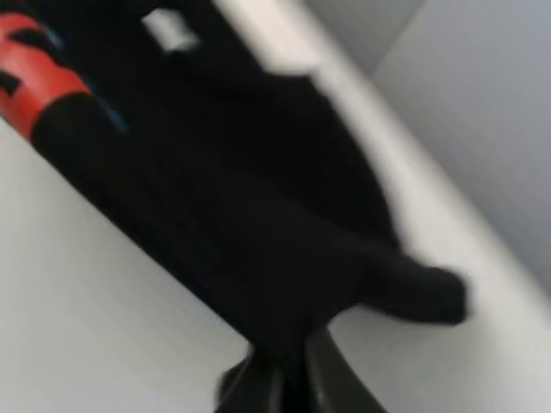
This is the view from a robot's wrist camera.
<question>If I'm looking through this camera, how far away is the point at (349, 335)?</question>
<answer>Looks like 35.6 centimetres.</answer>
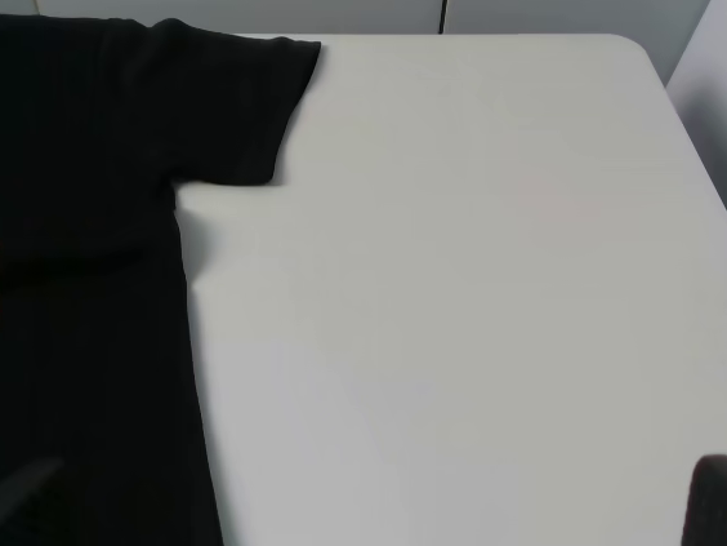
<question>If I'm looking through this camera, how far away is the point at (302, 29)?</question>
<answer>Looks like 77.1 centimetres.</answer>
